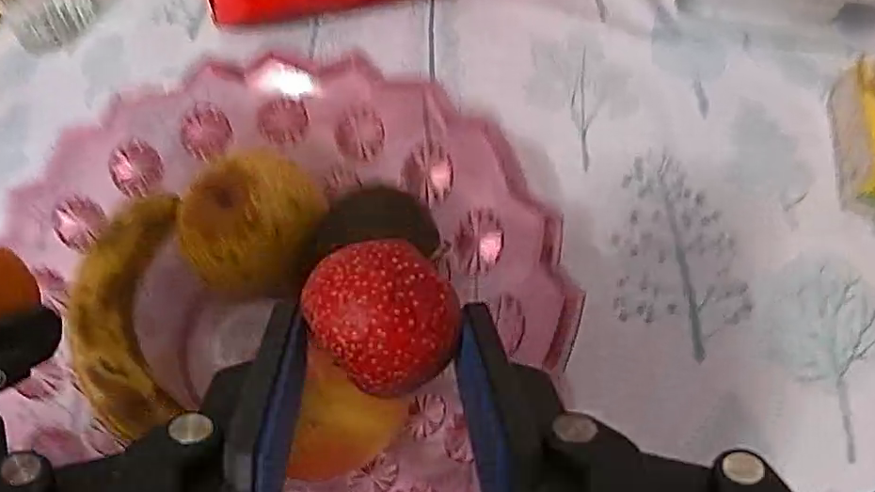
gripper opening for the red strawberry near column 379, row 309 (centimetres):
3
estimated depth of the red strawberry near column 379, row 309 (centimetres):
11
